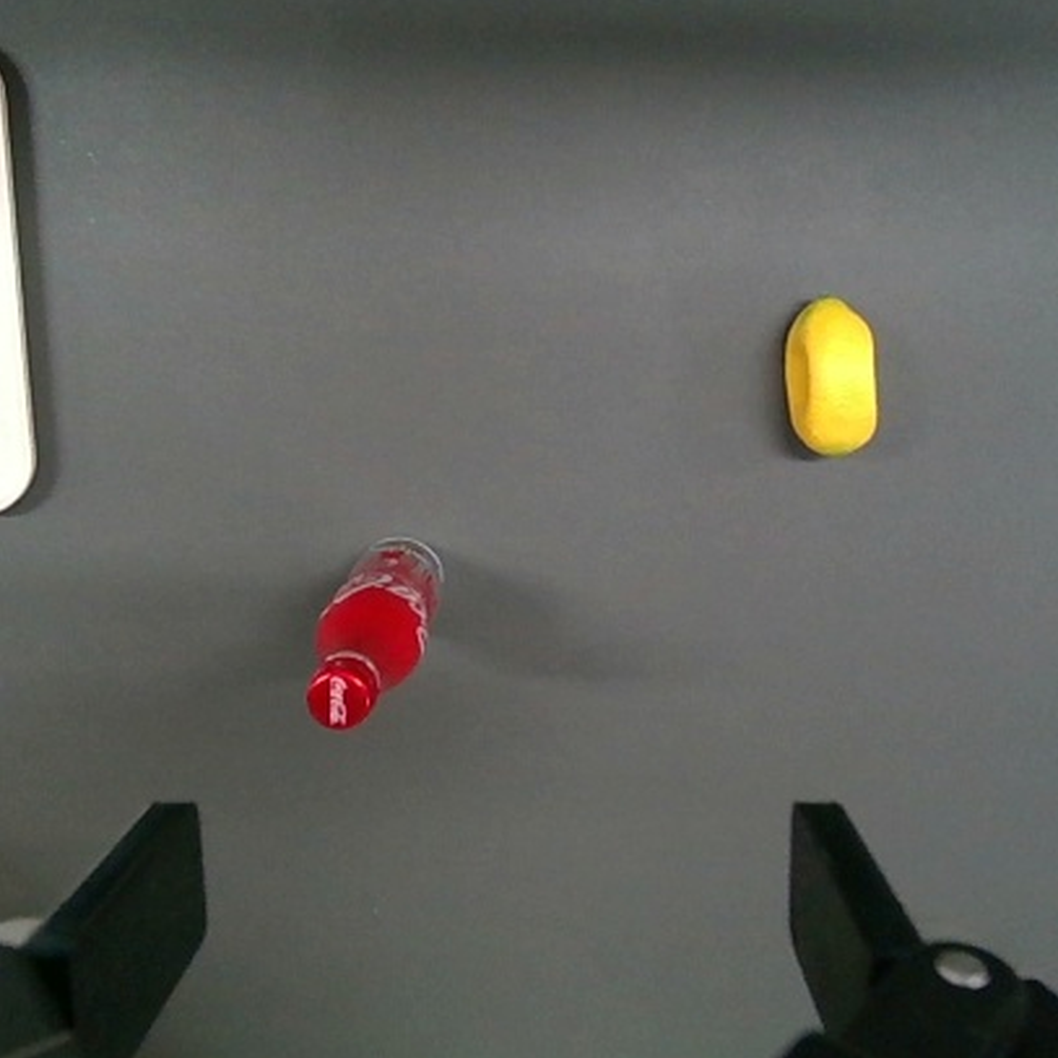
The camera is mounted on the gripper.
from the camera's view, the red bottle is, relative to the yellow lemon, on the left.
The vertical direction in the picture that takes the red bottle to the yellow lemon is up.
